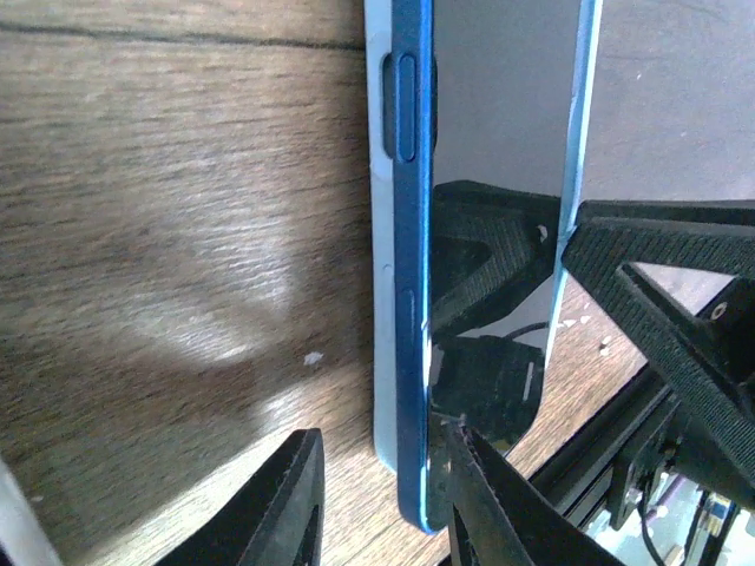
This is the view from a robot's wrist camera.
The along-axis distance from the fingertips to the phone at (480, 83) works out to 3.2 centimeters.
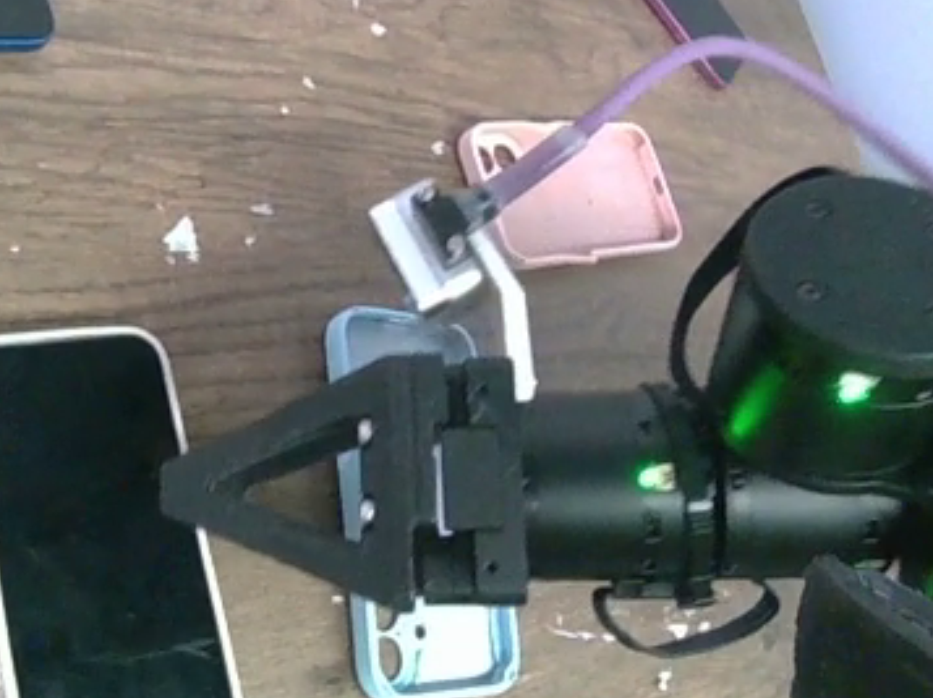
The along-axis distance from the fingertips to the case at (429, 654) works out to 21.8 centimeters.
